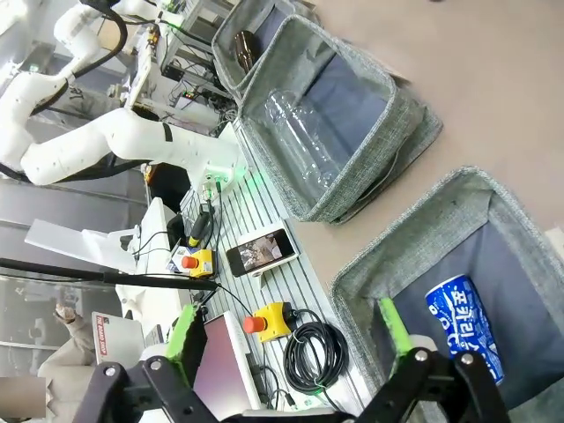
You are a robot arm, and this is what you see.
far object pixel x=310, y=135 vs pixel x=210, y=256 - Pixel x=210, y=256.
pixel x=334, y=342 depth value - 588 mm.
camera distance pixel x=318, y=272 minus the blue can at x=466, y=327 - 216 mm.
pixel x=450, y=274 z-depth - 330 mm.
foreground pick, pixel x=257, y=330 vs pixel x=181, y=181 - Pixel x=257, y=330.
